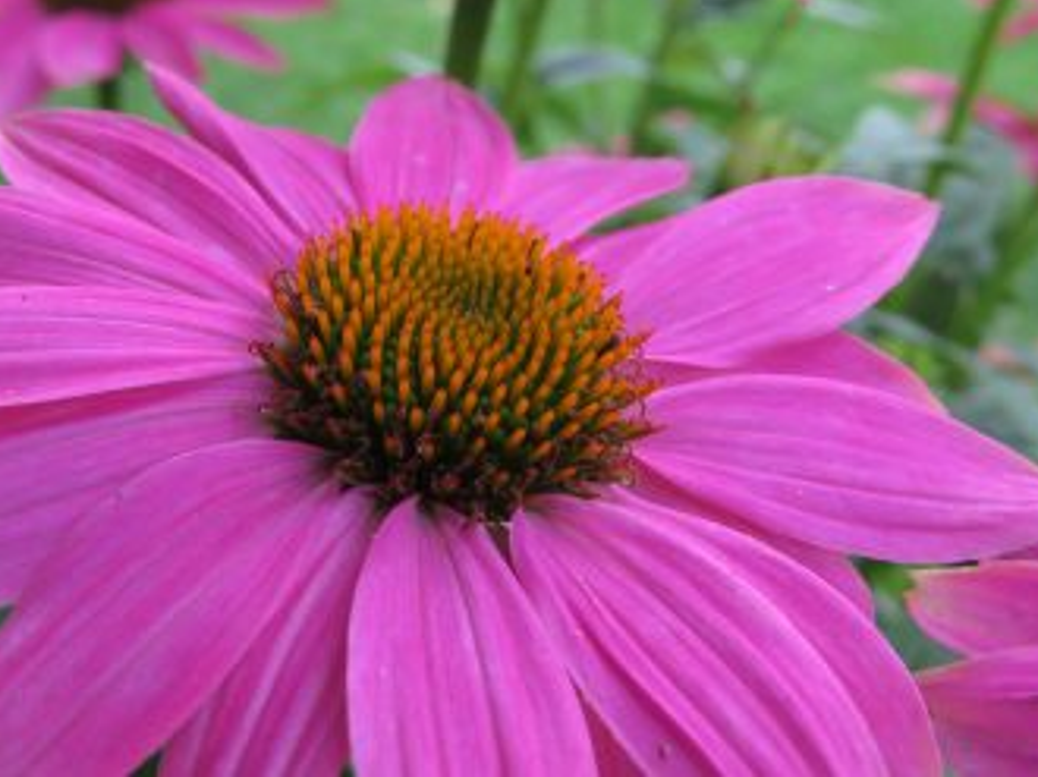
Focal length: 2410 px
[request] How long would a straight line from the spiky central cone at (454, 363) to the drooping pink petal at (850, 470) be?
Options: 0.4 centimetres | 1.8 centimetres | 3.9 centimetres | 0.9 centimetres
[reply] 3.9 centimetres
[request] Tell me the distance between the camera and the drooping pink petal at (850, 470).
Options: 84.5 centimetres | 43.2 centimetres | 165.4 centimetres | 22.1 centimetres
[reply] 22.1 centimetres
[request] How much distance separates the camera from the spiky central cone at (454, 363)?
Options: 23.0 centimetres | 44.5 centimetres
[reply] 23.0 centimetres
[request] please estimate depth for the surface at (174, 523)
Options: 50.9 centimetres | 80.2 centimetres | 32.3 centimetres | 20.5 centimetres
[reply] 20.5 centimetres
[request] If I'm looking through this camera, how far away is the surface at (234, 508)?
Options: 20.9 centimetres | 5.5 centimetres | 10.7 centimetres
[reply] 20.9 centimetres
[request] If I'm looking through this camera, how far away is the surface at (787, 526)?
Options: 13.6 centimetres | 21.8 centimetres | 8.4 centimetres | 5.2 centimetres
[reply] 21.8 centimetres
